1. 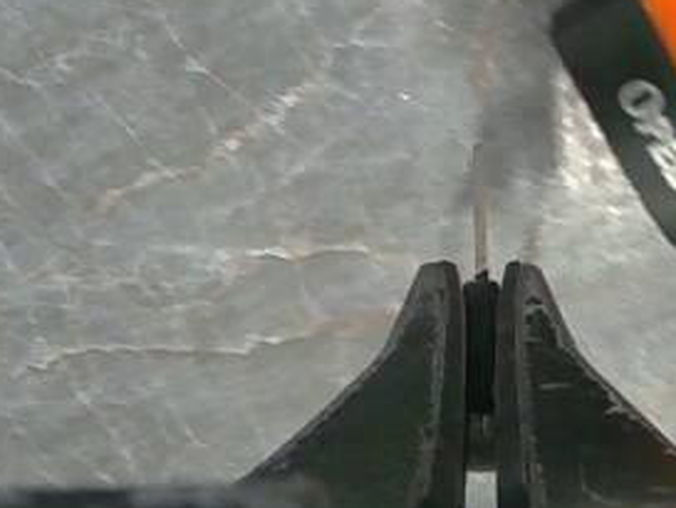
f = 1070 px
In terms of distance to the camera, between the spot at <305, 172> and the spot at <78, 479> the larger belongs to the spot at <78, 479>.
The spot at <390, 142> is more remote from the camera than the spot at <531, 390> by 11.2 centimetres.
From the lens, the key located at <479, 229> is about 21.4 centimetres away.
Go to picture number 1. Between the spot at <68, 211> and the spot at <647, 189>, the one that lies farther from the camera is the spot at <68, 211>.
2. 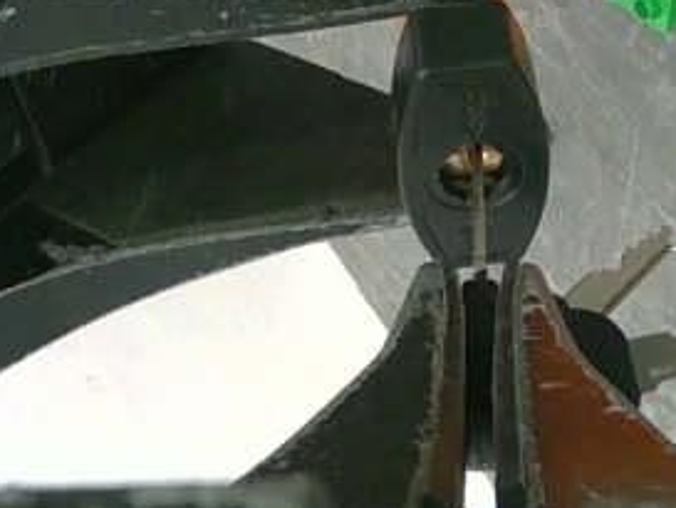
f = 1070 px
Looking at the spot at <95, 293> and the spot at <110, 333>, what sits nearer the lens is the spot at <95, 293>.
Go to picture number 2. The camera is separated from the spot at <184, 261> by 20.6 centimetres.
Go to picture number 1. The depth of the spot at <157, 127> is 22.1 centimetres.
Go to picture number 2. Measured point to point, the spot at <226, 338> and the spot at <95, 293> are 59.9 centimetres apart.
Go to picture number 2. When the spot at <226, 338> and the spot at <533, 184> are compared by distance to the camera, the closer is the spot at <533, 184>.
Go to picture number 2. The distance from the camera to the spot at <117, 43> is 16.6 centimetres.
